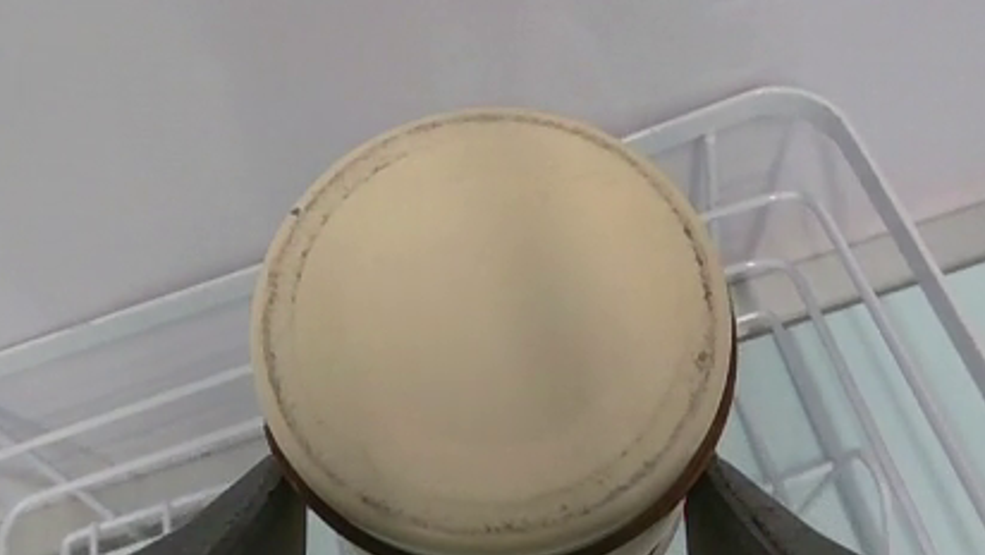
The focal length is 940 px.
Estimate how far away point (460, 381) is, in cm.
11.7
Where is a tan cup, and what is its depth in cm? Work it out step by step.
Position in the image: (493, 357)
Opposite edges: (323, 515), (686, 203)
Span in pixels = sqrt((686 - 323)^2 + (515 - 203)^2) = 479 px
Physical span ≈ 6.2 cm
Depth = focal length * physical span / span in pixels = 940 * 6.2 / 479 = 12.2 cm
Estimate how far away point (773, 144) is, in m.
0.292
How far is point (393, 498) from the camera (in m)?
0.113
